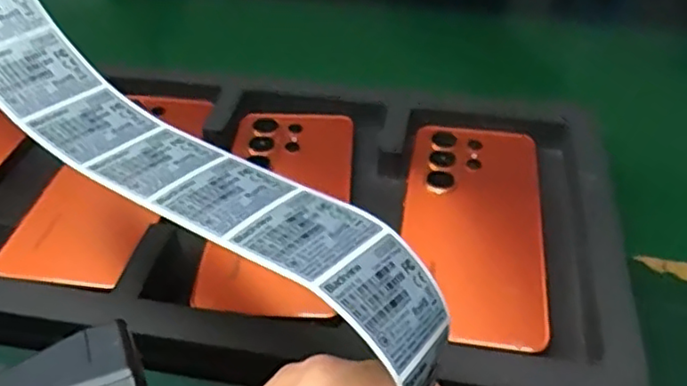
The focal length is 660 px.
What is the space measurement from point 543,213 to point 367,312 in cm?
21.1

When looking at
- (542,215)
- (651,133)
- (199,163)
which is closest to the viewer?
(199,163)

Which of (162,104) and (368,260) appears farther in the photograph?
(162,104)

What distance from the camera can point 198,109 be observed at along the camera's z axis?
1.552 feet

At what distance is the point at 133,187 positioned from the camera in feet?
0.782

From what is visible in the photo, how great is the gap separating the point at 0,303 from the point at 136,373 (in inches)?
6.26

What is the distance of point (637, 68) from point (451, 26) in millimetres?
495

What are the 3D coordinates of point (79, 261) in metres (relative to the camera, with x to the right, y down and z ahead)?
(-0.151, 0.039, 0.376)

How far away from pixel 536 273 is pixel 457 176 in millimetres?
84

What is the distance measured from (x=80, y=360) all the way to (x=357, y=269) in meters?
0.089

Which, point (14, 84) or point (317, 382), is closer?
point (317, 382)

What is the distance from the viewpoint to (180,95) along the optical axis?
470mm

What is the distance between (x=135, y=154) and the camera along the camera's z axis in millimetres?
256

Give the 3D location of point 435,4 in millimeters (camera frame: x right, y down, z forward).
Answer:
(221, -454, 1580)

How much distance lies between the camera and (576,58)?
5.683 feet

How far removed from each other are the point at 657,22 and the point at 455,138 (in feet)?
4.583

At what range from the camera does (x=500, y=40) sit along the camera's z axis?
1.679m

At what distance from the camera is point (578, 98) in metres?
1.791

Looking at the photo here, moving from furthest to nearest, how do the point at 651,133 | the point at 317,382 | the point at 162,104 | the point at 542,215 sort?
the point at 651,133
the point at 162,104
the point at 542,215
the point at 317,382

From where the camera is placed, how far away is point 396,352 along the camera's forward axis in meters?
0.191

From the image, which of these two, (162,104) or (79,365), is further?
(162,104)

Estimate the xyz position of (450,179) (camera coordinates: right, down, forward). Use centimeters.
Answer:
(6.5, -0.8, 40.1)

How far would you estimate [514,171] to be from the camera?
405 mm
